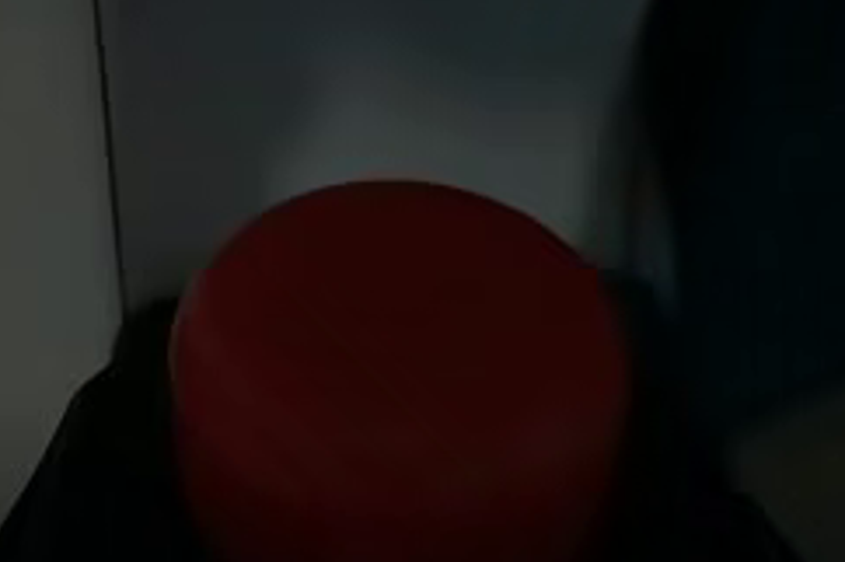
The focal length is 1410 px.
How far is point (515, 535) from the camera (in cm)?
7.0
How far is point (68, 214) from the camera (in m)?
0.68
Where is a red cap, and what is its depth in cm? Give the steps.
Pixel: (396, 361)
Edges: (176, 430), (585, 538)
Span in the image = sqrt((585 - 176)^2 + (538 - 430)^2) = 423 px
True span: about 2.2 cm
Distance = focal length * true span / span in the image = 1410 * 2.2 / 423 = 7.3 cm
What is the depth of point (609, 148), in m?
0.71
